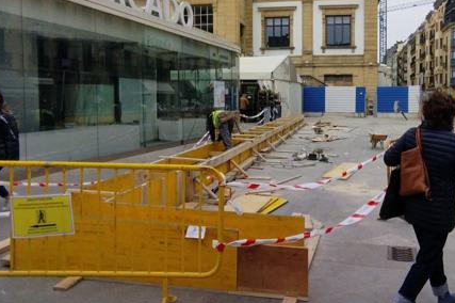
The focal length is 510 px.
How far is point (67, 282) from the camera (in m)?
4.398
